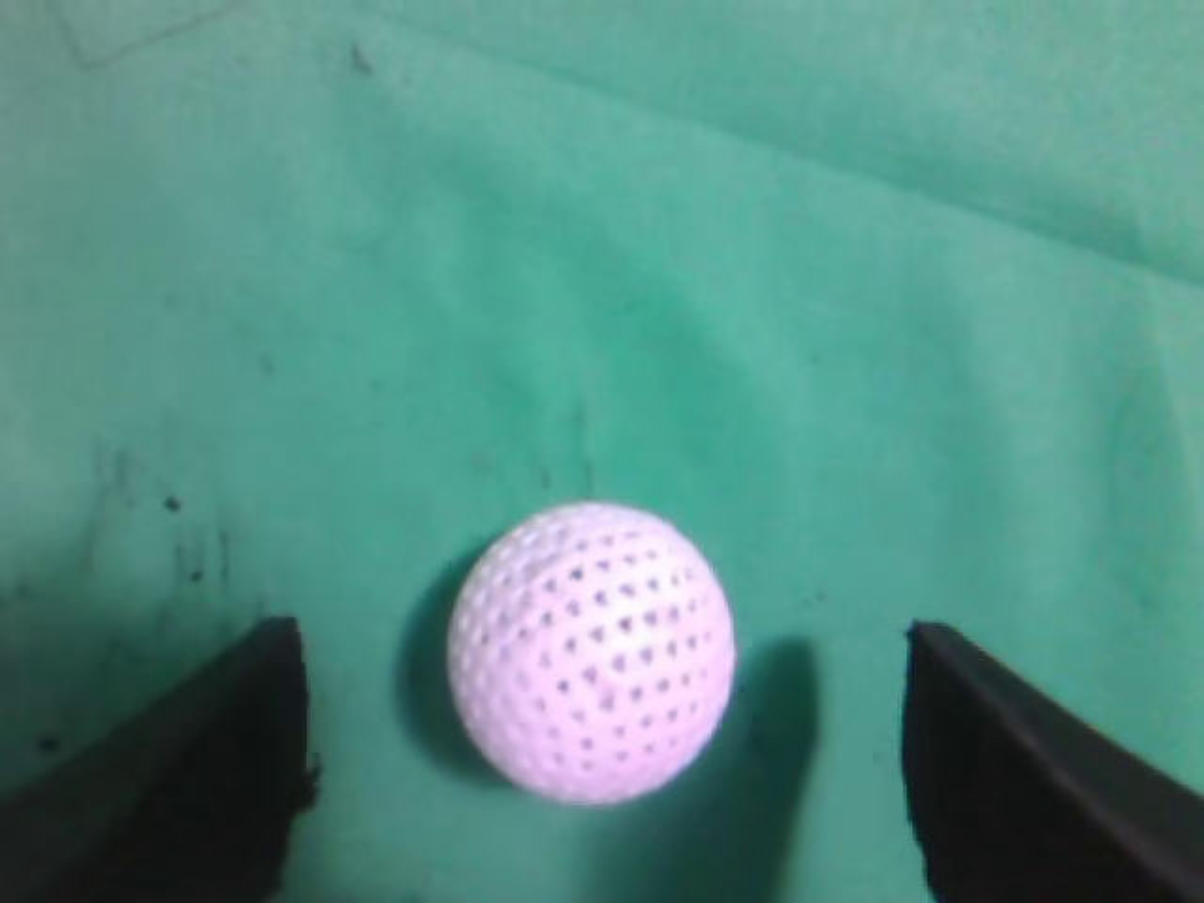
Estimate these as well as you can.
What width must the gripper clear to close on the ball seen at (591, 644) (inches)? Tell me briefly.
Roughly 1.6 inches.
